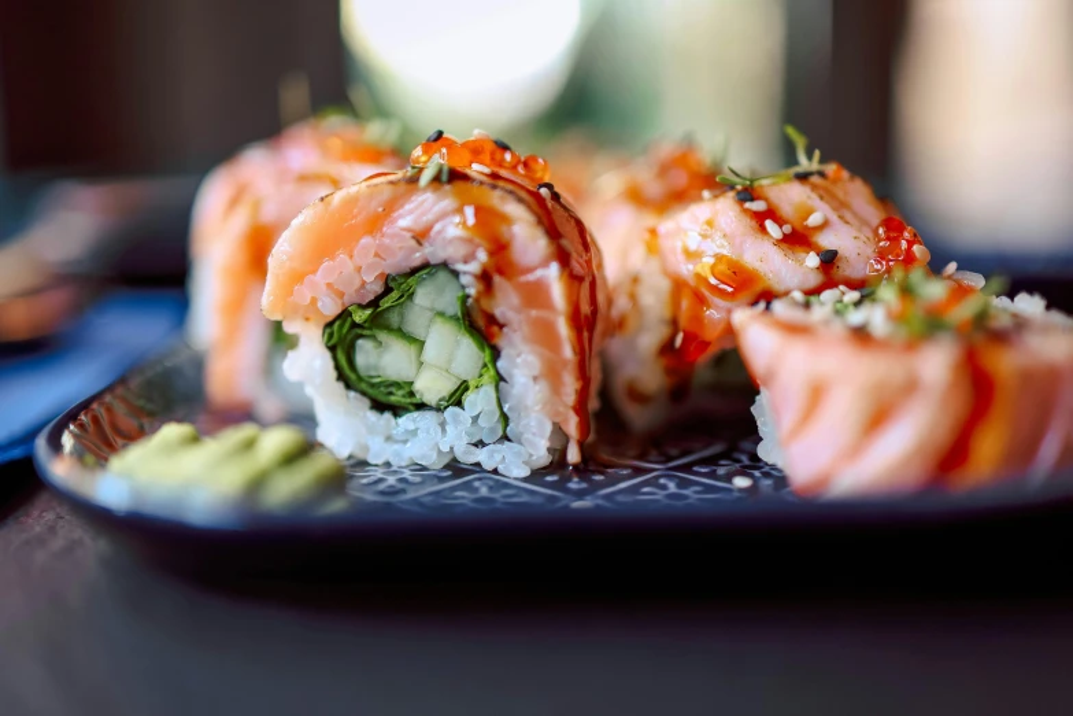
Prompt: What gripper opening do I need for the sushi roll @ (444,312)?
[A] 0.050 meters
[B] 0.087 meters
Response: [A] 0.050 meters

